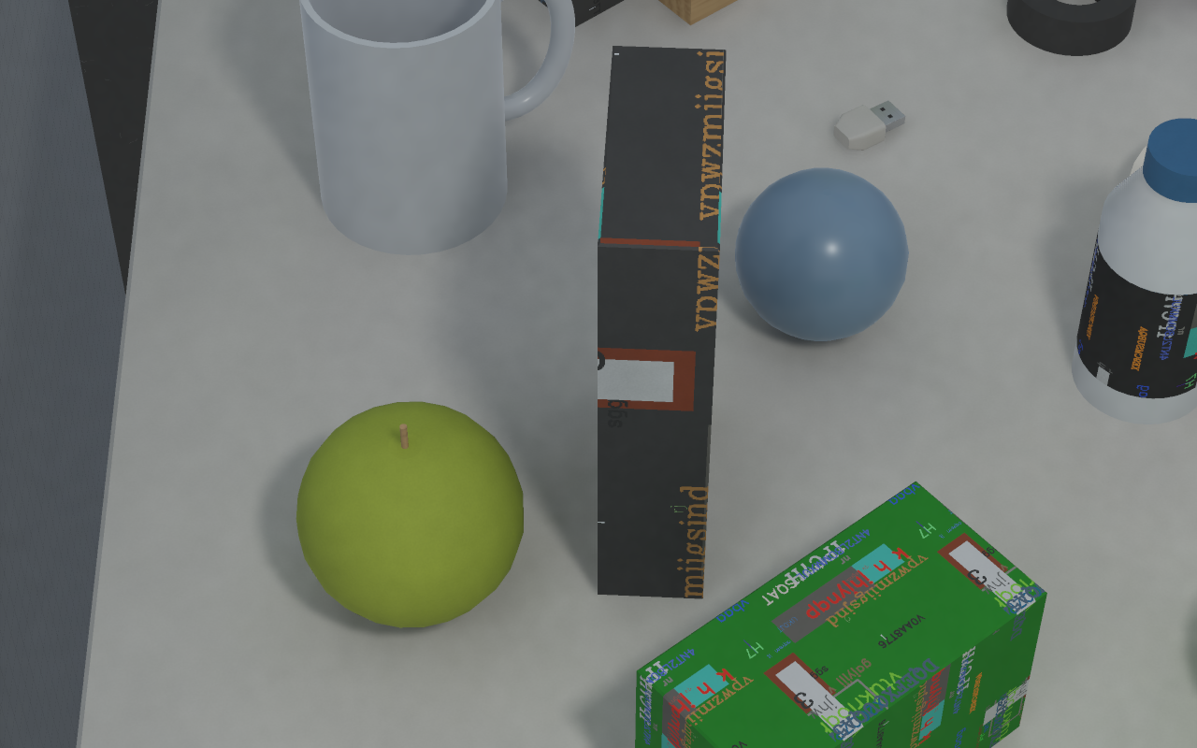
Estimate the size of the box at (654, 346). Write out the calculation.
Actual size ≈ 20.0 cm
Opposite edges: (646, 596), (665, 48)
Size in pixels = sqrt((665 - 646)^2 + (596 - 48)^2) = 548 px
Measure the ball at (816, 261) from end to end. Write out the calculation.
Actual size ≈ 6.6 cm
Opposite edges: (782, 331), (860, 176)
Size in pixels = sqrt((860 - 782)^2 + (331 - 176)^2) = 174 px
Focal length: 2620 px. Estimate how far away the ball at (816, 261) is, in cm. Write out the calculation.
Depth = focal length * actual size / size in pixels = 2620 * 6.6 / 174 = 99.4 cm
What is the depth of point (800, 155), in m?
1.095
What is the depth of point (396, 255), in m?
1.056
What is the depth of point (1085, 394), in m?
1.002
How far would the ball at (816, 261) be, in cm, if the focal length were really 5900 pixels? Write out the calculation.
Depth = focal length * actual size / size in pixels = 5900 * 6.6 / 174 = 223.8 cm
